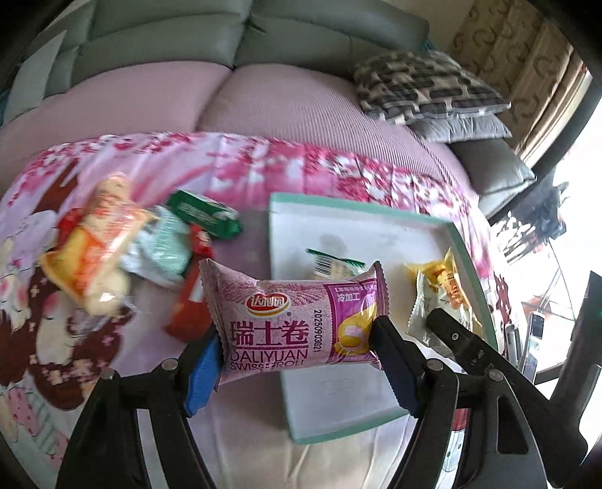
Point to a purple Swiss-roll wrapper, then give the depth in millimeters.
297,319, 96 millimeters
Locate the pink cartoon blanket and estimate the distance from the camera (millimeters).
263,161, 297 millimeters
